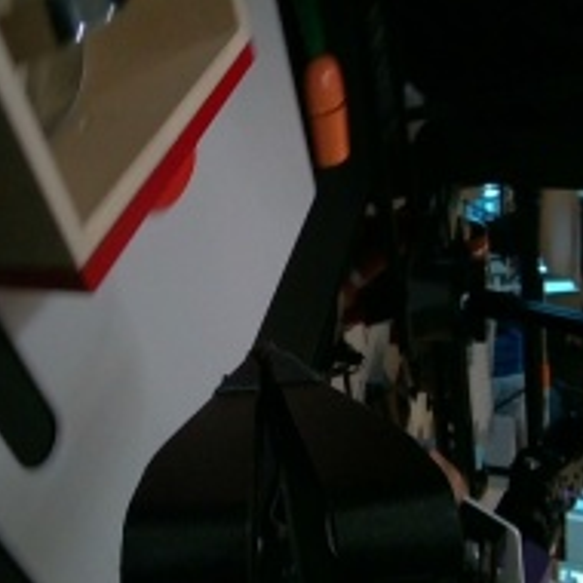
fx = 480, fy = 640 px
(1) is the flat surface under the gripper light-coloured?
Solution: yes, it's a pale grey or white surface.
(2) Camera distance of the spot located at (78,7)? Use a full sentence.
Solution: The spot located at (78,7) lies at roughly 13.1 centimeters from the camera.
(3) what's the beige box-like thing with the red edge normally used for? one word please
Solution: storage
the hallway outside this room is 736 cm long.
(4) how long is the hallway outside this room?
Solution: 736 cm
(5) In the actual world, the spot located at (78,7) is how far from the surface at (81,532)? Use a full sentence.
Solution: The straight-line distance between the spot located at (78,7) and the surface at (81,532) is 17.8 centimeters.
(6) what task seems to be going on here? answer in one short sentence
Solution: the gripper seems to be working around an open drawer.
